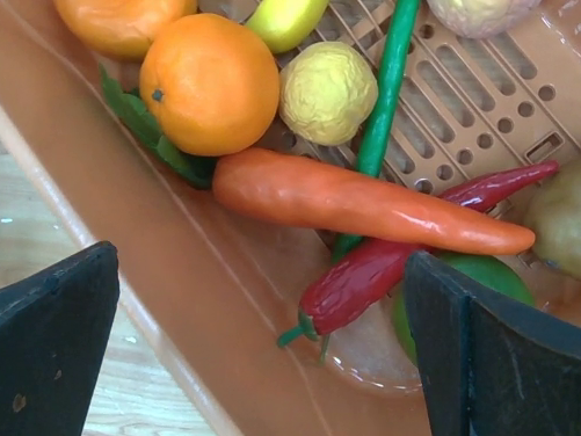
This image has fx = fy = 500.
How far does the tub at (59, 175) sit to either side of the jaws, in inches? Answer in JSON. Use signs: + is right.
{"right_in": -3.0}
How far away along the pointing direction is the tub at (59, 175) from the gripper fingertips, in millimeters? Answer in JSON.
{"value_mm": 41}
